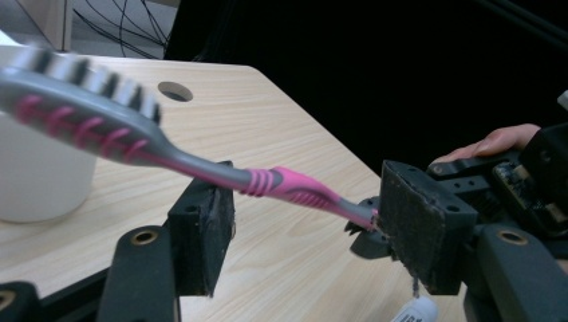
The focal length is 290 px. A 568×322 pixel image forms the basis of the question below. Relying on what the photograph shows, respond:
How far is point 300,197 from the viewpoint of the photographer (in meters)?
0.10

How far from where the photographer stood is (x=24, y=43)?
4.393 ft

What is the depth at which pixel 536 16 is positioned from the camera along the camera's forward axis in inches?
31.46

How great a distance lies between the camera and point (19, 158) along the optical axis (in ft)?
0.53

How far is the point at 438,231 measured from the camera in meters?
0.07

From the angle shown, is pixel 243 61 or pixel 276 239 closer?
pixel 276 239

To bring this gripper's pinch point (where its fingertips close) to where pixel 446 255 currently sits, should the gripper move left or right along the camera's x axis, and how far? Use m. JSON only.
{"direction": "right", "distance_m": 0.030}

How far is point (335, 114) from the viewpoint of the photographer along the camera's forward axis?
1.19m

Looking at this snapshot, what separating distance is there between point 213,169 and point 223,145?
0.31 metres

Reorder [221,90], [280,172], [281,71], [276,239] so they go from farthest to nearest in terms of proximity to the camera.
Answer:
[281,71] → [221,90] → [276,239] → [280,172]

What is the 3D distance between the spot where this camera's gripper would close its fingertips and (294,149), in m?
0.34

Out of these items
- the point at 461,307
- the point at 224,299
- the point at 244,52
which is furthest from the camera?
the point at 244,52

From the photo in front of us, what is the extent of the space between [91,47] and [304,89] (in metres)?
1.20

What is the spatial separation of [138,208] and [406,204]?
0.769 ft

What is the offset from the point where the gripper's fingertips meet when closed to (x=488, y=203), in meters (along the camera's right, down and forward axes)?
(0.116, 0.018, 0.063)

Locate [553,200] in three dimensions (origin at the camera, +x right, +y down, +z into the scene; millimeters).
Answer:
(147, 21, 157)

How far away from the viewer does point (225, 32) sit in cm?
132.9

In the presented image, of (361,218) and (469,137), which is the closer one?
(361,218)

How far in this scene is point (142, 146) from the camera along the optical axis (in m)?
0.07

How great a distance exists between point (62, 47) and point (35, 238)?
162.5cm

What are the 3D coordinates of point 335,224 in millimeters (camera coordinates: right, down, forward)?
(65, 79, 362)

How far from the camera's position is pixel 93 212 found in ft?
0.75

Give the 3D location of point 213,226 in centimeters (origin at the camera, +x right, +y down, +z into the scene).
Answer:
(-1.8, 1.7, 7.6)

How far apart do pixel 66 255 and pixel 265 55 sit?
1.25m

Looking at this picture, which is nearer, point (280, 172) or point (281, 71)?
point (280, 172)

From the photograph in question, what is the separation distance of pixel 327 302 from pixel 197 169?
0.793ft

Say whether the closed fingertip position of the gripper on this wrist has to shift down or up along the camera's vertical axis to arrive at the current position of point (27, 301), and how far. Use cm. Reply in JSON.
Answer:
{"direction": "down", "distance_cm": 1.7}
